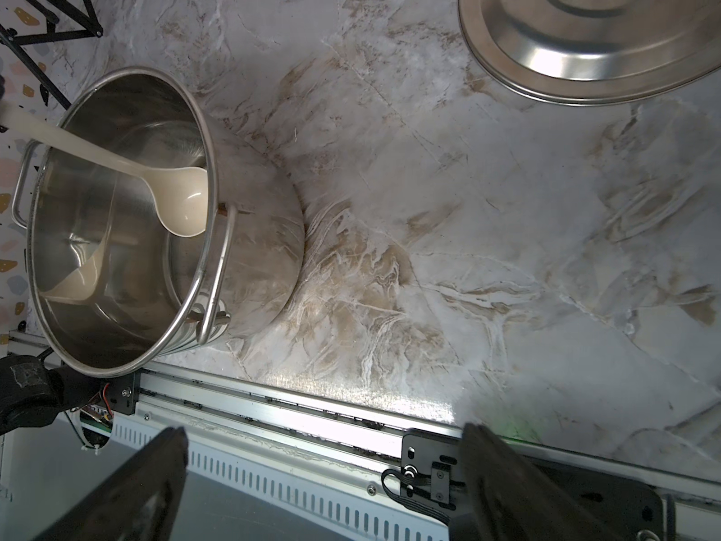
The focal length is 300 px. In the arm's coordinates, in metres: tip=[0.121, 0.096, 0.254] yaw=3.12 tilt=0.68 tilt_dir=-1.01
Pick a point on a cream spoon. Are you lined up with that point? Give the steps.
Cream spoon: pixel (182, 196)
Where the gripper would land if lowered straight down: (423, 342)
Error right in the picture ≈ -0.258 m
Error up in the picture ≈ 0.151 m
Picture right, in the arm's axes = (cos(yaw), sin(yaw)) = (cos(3.12), sin(3.12)) = (-1.000, 0.022)
Picture up, in the arm's axes = (-sin(yaw), cos(yaw)) = (-0.022, -1.000)
Move = error right * picture right + error up * picture up = -0.258 * (-1.000, 0.022) + 0.151 * (-0.022, -1.000) = (0.255, -0.157) m
Goal = tip + move = (0.121, 0.096) + (0.255, -0.157) = (0.376, -0.061) m
Distance to move = sqrt(0.255^2 + (-0.157)^2) = 0.299 m
Lined up (within 0.02 m)? 0.299 >= 0.02, so no
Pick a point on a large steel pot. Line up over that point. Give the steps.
Large steel pot: pixel (257, 225)
Where the gripper would land if lowered straight down: (423, 342)
Error right in the picture ≈ -0.127 m
Error up in the picture ≈ 0.102 m
Picture right, in the arm's axes = (cos(yaw), sin(yaw)) = (cos(3.12), sin(3.12)) = (-1.000, 0.022)
Picture up, in the arm's axes = (-sin(yaw), cos(yaw)) = (-0.022, -1.000)
Move = error right * picture right + error up * picture up = -0.127 * (-1.000, 0.022) + 0.102 * (-0.022, -1.000) = (0.125, -0.105) m
Goal = tip + move = (0.121, 0.096) + (0.125, -0.105) = (0.246, -0.009) m
Distance to move = sqrt(0.125^2 + (-0.105)^2) = 0.163 m
Lined up already (within 0.02 m)? 0.163 >= 0.02, so no
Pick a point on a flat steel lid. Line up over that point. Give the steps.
Flat steel lid: pixel (602, 55)
Where the gripper would land if lowered straight down: (423, 342)
Error right in the picture ≈ 0.157 m
Error up in the picture ≈ 0.242 m
Picture right, in the arm's axes = (cos(yaw), sin(yaw)) = (cos(3.12), sin(3.12)) = (-1.000, 0.022)
Picture up, in the arm's axes = (-sin(yaw), cos(yaw)) = (-0.022, -1.000)
Move = error right * picture right + error up * picture up = 0.157 * (-1.000, 0.022) + 0.242 * (-0.022, -1.000) = (-0.162, -0.239) m
Goal = tip + move = (0.121, 0.096) + (-0.162, -0.239) = (-0.041, -0.143) m
Distance to move = sqrt((-0.162)^2 + (-0.239)^2) = 0.289 m
Lined up already (within 0.02 m)? 0.289 >= 0.02, so no
